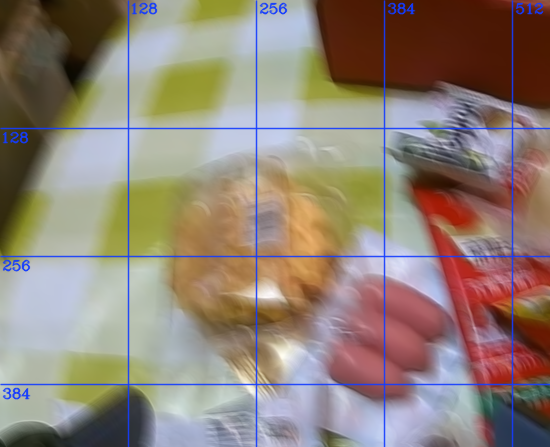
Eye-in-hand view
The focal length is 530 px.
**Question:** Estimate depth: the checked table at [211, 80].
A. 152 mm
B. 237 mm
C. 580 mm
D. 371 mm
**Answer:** D.

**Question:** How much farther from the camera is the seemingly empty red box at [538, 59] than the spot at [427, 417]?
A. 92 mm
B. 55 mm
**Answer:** B.

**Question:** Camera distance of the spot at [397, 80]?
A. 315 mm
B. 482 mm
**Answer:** A.

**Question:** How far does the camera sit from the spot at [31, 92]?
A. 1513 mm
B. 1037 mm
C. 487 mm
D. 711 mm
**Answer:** C.

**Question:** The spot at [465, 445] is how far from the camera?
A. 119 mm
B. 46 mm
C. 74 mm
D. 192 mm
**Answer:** D.

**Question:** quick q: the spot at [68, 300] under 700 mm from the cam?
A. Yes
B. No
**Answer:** A.

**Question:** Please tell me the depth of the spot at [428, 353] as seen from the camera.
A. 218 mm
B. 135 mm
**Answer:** A.

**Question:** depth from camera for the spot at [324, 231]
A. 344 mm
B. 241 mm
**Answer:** B.

